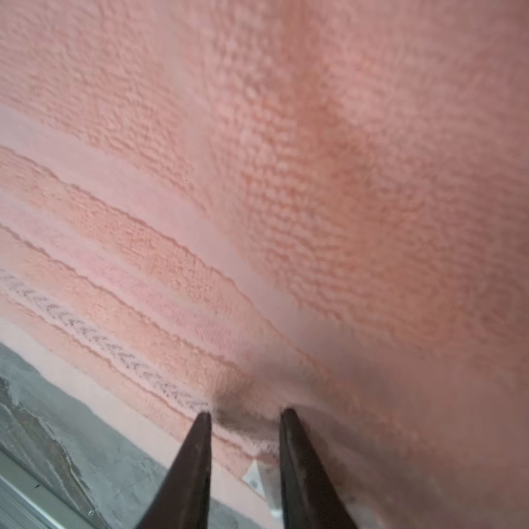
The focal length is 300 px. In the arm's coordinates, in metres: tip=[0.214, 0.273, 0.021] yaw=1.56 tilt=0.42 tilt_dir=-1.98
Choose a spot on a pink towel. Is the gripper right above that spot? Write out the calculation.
Pink towel: at (352, 210)
Where the gripper would land: (248, 415)
Gap right in the picture ≈ 0.026 m
Gap up in the picture ≈ 0.066 m
Picture right, in the arm's axes = (cos(yaw), sin(yaw)) = (cos(1.56), sin(1.56)) = (0.011, 1.000)
Picture up, in the arm's axes = (-sin(yaw), cos(yaw)) = (-1.000, 0.011)
Move = gap right × picture right + gap up × picture up = 0.026 × (0.011, 1.000) + 0.066 × (-1.000, 0.011) = (-0.066, 0.027) m
Target = tip + move = (0.214, 0.273) + (-0.066, 0.027) = (0.148, 0.300) m
Length of the move = √((-0.066)² + 0.027²) = 0.071 m
Lined up (within 0.02 m)? 0.071 ≥ 0.02, so no
